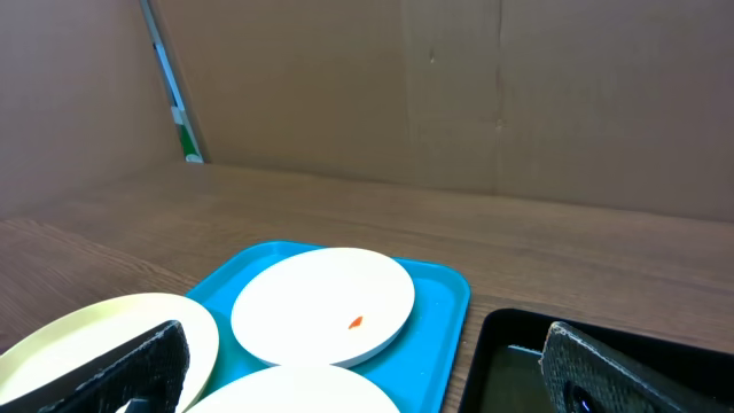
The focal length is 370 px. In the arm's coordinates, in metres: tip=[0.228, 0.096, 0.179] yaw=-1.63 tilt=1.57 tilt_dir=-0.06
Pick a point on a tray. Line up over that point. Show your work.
Tray: at (408, 371)
Going straight down, the gripper lands: below the picture
Error right in the picture ≈ 0.020 m
Error up in the picture ≈ 0.154 m
Picture right, in the arm's axes = (cos(yaw), sin(yaw)) = (cos(-1.63), sin(-1.63)) = (-0.059, -0.998)
Picture up, in the arm's axes = (-sin(yaw), cos(yaw)) = (0.998, -0.059)
Move = error right × picture right + error up × picture up = 0.020 × (-0.059, -0.998) + 0.154 × (0.998, -0.059) = (0.153, -0.029) m
Goal = tip + move = (0.228, 0.096) + (0.153, -0.029) = (0.381, 0.067) m
Distance to move = √(0.153² + (-0.029)²) = 0.156 m
Lined up to begin with (within 0.02 m)? 0.156 ≥ 0.02, so no
